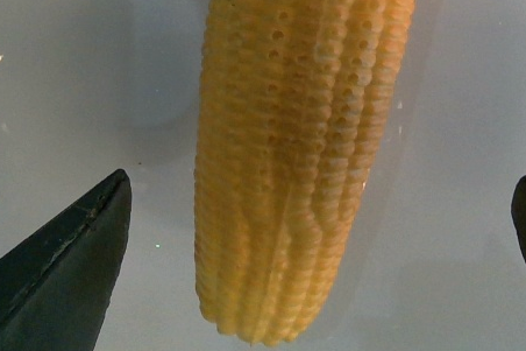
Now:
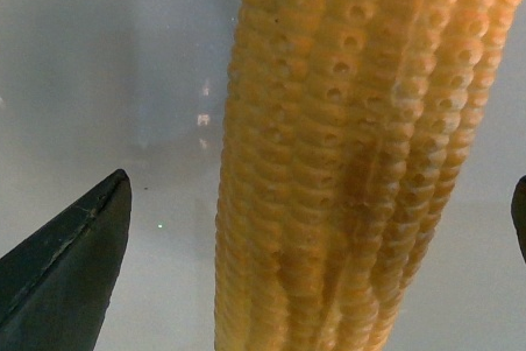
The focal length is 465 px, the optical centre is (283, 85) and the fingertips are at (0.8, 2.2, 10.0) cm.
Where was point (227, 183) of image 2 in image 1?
[204, 139]
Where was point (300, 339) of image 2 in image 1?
[260, 261]
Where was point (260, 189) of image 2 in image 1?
[225, 135]
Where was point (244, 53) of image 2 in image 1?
[213, 33]
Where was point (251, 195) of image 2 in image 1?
[219, 142]
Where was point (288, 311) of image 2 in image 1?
[248, 237]
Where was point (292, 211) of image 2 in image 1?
[249, 149]
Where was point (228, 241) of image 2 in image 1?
[203, 185]
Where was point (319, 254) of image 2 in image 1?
[269, 183]
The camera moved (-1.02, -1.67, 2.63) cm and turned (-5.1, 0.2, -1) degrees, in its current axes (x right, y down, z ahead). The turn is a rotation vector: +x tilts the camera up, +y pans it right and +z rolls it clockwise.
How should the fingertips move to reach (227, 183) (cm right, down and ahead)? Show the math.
In image 1: (204, 139)
Lens distortion: small
Without the rotation = (204, 139) rotated by (5.1, -0.2, 1) degrees = (202, 96)
Disparity in y = 96 − 183 = -87 px
Pixels from centre = 96 − 85 = 11 px
Depth = (focal length × move down − pixels from centre × move ahead) / disparity = (465 × (-1.67) − 11 × 2.63) / (-87) = (-776.55 − 28.93) / (-87) = -805.48 / (-87) = 9.3 cm
Right of the camera = (x − centre x) × depth / focal length = (227 − 283) × 9.3 / 465 = -1.1 cm
Down from the camera = (y − centre y) × depth / focal length = (183 − 85) × 9.3 / 465 = 2.0 cm
Offset = (right, down, depth) − fingertips = (-1.1, 2.0, 9.3) − (0.8, 2.2, 10.0) = (-1.9, -0.2, -0.7) cm
Between the fingers? yes
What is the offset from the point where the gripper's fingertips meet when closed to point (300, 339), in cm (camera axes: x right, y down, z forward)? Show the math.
In image 1: (260, 261)
Lens distortion: small
Without the rotation = (260, 261) rotated by (5.1, -0.2, 1) degrees = (256, 215)
Disparity in y = 215 − 339 = -124 px
Pixels from centre = 215 − 85 = 130 px
Depth = (focal length × move down − pixels from centre × move ahead) / disparity = (465 × (-1.67) − 130 × 2.63) / (-124) = (-776.55 − 341.9) / (-124) = -1118.45 / (-124) = 9.0 cm
Right of the camera = (x − centre x) × depth / focal length = (300 − 283) × 9.0 / 465 = 0.3 cm
Down from the camera = (y − centre y) × depth / focal length = (339 − 85) × 9.0 / 465 = 4.9 cm
Offset = (right, down, depth) − fingertips = (0.3, 4.9, 9.0) − (0.8, 2.2, 10.0) = (-0.5, 2.7, -1.0) cm
Between the fingers? no
